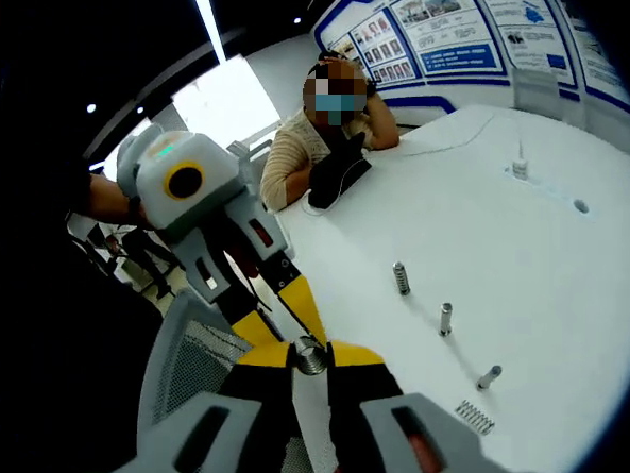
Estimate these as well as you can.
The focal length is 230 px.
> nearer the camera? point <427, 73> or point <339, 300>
Point <339, 300>.
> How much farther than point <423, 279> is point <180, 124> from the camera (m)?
3.07 m.
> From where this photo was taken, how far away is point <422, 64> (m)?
1.87 m.
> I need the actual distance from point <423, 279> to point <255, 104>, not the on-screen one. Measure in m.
4.47 m.
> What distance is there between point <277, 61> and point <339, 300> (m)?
4.79 m.
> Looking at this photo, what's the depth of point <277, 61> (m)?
3.41 m.
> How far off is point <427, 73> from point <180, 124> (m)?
4.22 m.
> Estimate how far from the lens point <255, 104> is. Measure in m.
3.68 m.
